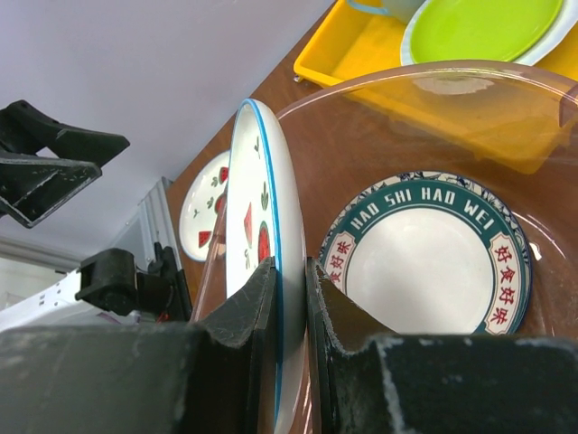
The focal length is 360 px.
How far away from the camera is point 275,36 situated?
0.663 m

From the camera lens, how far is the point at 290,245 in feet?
0.409

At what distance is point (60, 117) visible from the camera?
24.49 inches

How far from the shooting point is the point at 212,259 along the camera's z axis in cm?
33.6

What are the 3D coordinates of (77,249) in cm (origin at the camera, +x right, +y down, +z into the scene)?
(-52.1, 6.3, 83.7)

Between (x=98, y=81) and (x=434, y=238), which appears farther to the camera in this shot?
(x=98, y=81)

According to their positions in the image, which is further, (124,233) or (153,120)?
(124,233)

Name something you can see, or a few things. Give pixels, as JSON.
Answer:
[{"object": "plate", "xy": [256, 262]}]

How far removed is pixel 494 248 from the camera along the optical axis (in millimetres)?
309

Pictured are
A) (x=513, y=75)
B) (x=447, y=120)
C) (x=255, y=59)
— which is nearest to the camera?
(x=513, y=75)

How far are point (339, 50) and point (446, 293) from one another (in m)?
0.406

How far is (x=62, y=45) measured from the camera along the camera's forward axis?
1.818 feet

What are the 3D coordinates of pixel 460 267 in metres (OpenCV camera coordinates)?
(0.152, 0.041, 0.328)

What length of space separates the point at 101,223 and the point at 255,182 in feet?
2.278

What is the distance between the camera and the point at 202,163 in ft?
2.357

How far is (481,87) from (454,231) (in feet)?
0.481

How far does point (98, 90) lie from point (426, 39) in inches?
21.25

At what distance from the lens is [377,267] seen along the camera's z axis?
38.0 centimetres
